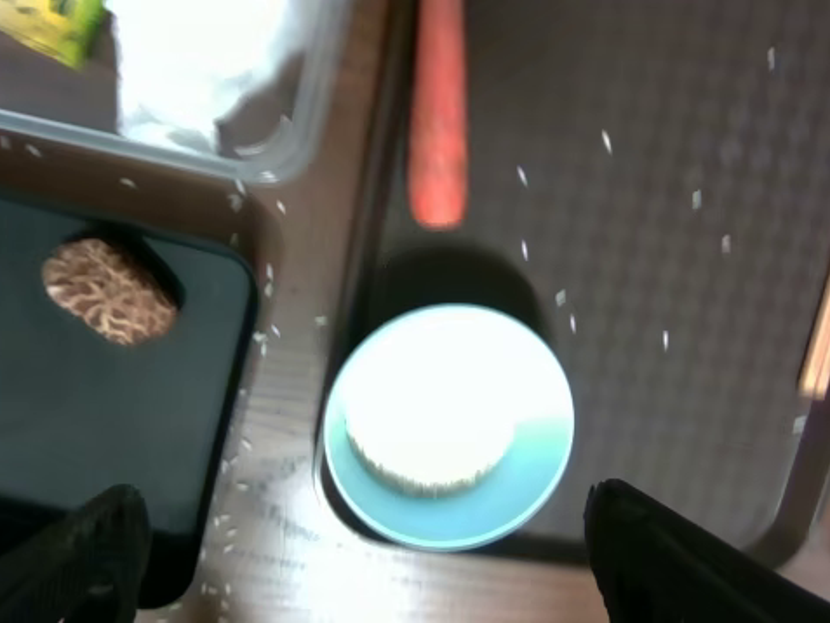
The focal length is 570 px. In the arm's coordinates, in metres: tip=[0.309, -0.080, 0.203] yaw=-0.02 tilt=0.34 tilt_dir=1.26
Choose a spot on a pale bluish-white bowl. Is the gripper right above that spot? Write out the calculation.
Pale bluish-white bowl: pixel (442, 345)
Going straight down, the gripper lands at: (326, 320)
Offset right in the image ≈ 0.058 m
Offset up in the image ≈ -0.010 m
Image right, in the arm's axes = (cos(yaw), sin(yaw)) = (cos(-0.02), sin(-0.02)) = (1.000, -0.020)
Image up, in the arm's axes = (-sin(yaw), cos(yaw)) = (0.020, 1.000)
Move = offset right · image right + offset up · image up = 0.058 · (1.000, -0.020) + (-0.010) · (0.020, 1.000) = (0.058, -0.011) m
New position = tip + move = (0.309, -0.080) + (0.058, -0.011) = (0.367, -0.091) m
Length of the move = √(0.058² + (-0.011)²) = 0.059 m
Lined up (within 0.02 m)? 0.059 ≥ 0.02, so no
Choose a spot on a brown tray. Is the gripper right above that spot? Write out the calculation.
Brown tray: pixel (724, 89)
Going straight down, the gripper lands at: (326, 320)
Offset right in the image ≈ 0.211 m
Offset up in the image ≈ 0.125 m
Image right, in the arm's axes = (cos(yaw), sin(yaw)) = (cos(-0.02), sin(-0.02)) = (1.000, -0.020)
Image up, in the arm's axes = (-sin(yaw), cos(yaw)) = (0.020, 1.000)
Move = offset right · image right + offset up · image up = 0.211 · (1.000, -0.020) + 0.125 · (0.020, 1.000) = (0.213, 0.121) m
New position = tip + move = (0.309, -0.080) + (0.213, 0.121) = (0.522, 0.041) m
Length of the move = √(0.213² + 0.121²) = 0.245 m
Lined up (within 0.02 m)? 0.245 ≥ 0.02, so no
